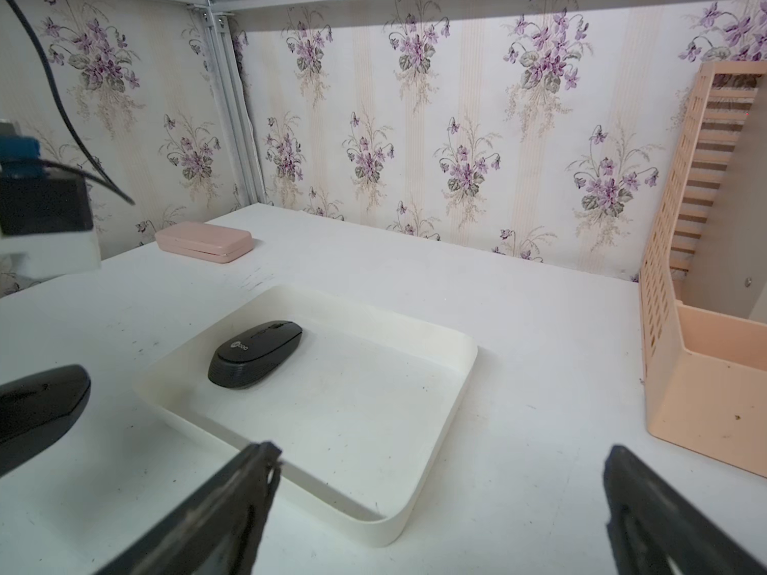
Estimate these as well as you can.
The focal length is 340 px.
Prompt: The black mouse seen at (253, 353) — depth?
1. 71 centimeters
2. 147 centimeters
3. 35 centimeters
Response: 3.

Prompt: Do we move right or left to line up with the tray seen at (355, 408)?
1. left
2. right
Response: 1.

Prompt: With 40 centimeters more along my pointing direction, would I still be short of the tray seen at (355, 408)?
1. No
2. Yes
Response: 1.

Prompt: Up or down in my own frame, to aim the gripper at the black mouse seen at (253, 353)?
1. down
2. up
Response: 1.

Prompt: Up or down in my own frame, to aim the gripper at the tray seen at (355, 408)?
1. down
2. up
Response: 1.

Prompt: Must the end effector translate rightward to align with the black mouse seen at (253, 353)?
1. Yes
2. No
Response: 2.

